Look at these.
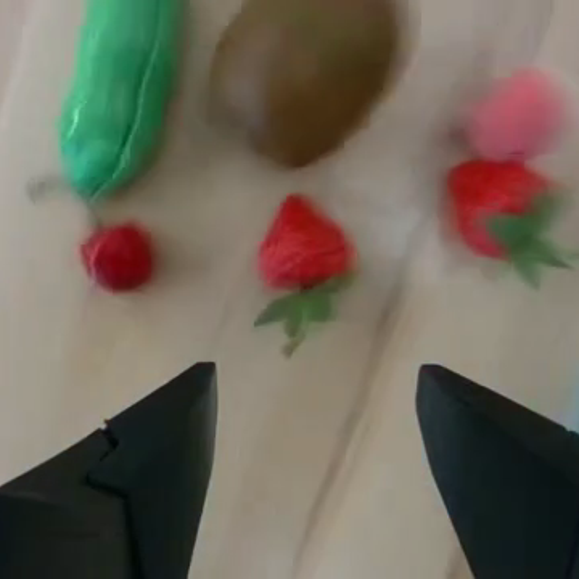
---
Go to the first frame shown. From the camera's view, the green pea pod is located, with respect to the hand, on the left.
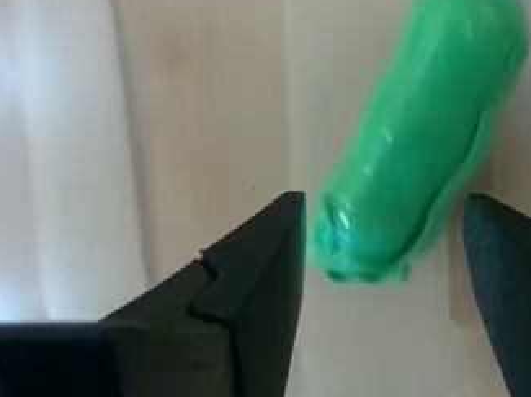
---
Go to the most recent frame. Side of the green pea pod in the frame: right.
